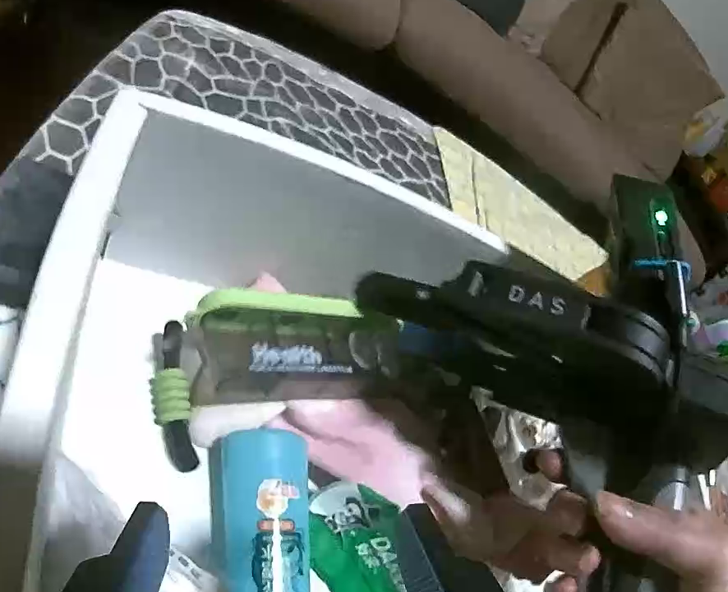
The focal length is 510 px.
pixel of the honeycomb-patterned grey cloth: (262, 79)
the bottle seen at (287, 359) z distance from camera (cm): 20.9
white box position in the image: (66, 293)
